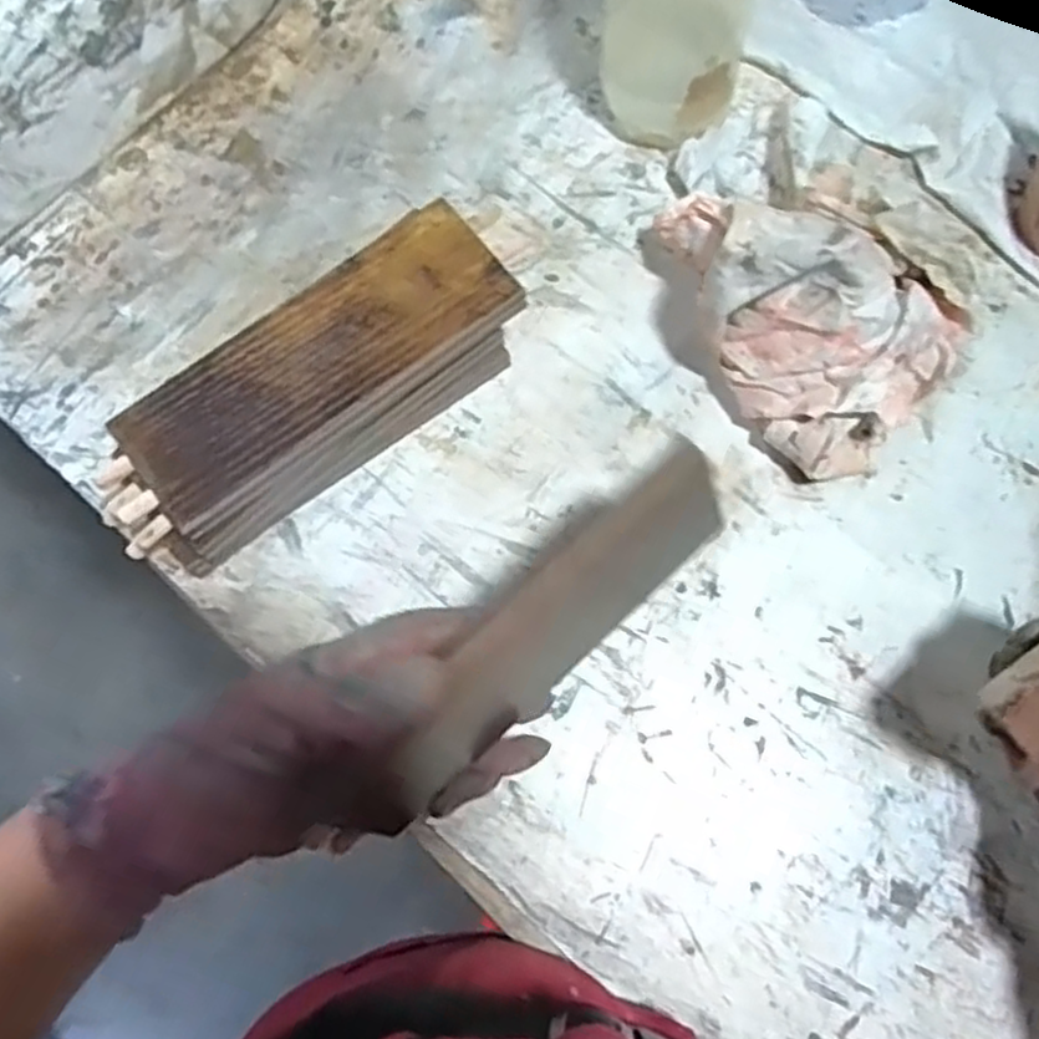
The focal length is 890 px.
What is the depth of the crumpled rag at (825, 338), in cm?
41.8
